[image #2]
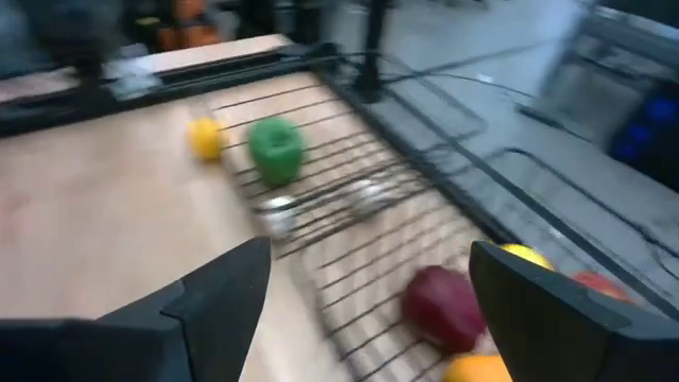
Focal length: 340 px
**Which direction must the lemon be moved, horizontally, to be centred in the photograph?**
right

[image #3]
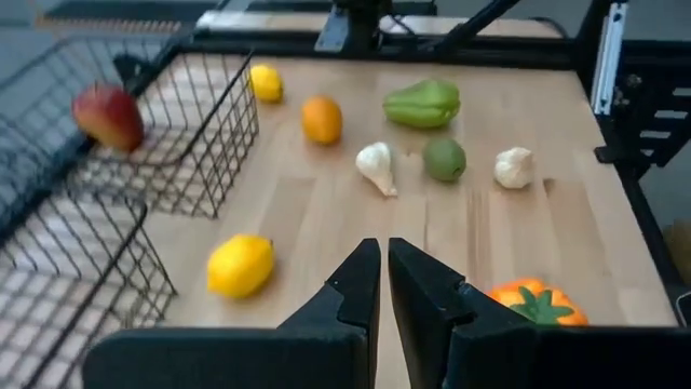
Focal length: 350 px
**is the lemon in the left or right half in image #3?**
left

